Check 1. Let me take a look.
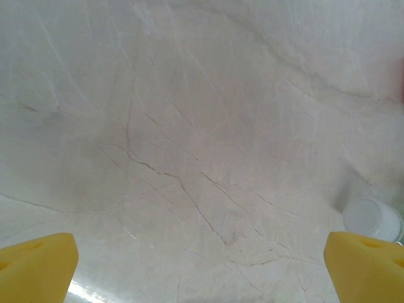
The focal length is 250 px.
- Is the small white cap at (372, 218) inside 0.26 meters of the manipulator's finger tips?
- yep
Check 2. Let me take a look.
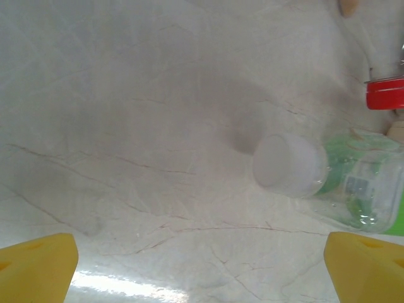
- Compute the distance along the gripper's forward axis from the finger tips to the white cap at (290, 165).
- ~0.033 meters
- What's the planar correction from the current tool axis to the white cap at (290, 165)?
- 0.042 meters right / 0.016 meters up
